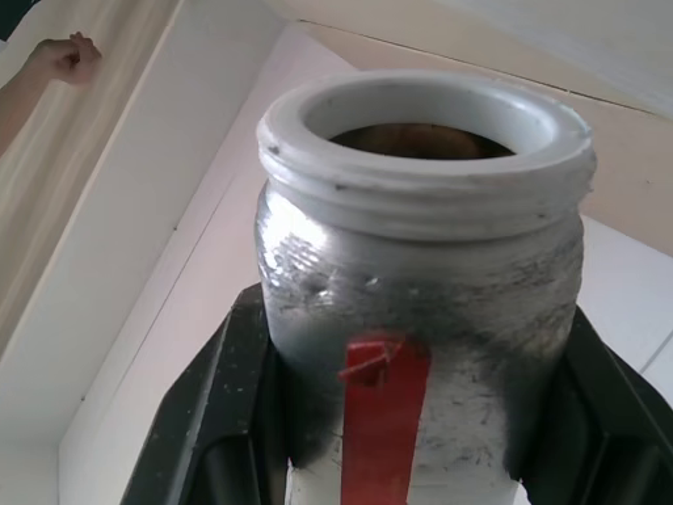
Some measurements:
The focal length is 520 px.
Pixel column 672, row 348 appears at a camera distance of 53.7 cm.
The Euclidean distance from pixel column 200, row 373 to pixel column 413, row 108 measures 4.5 cm.
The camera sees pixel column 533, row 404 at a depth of 6.8 cm.
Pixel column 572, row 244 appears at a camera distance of 6.0 cm.
